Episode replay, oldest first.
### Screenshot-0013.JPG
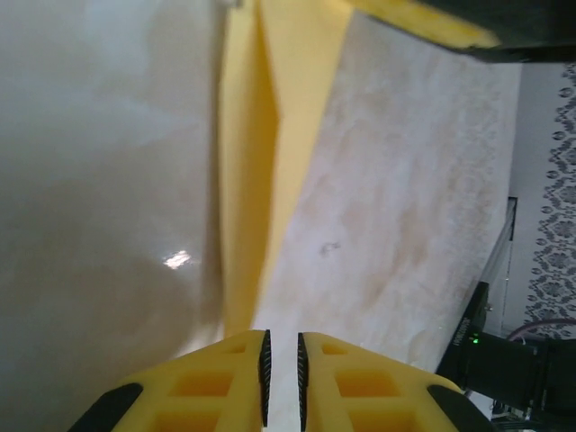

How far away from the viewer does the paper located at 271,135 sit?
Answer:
Its depth is about 109mm.
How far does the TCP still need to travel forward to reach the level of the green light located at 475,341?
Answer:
Estimated 204mm.
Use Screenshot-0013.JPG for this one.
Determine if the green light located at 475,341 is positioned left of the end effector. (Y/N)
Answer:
N
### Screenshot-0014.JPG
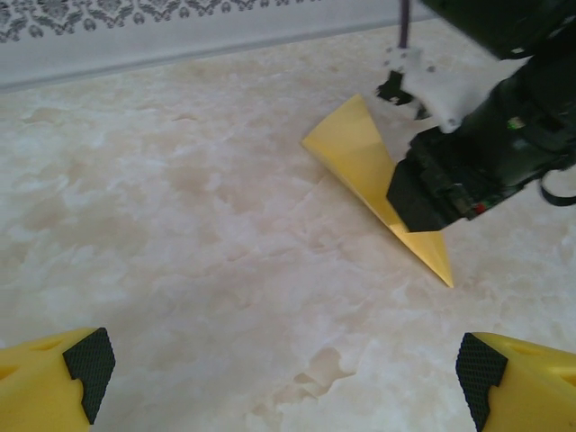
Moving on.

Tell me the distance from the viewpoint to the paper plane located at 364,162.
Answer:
The camera is 346mm from the paper plane located at 364,162.
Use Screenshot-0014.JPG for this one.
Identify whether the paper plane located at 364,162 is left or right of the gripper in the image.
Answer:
Right, as far as I can tell.
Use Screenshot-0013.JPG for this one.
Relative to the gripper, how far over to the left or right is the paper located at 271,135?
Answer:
Maybe 4mm left.
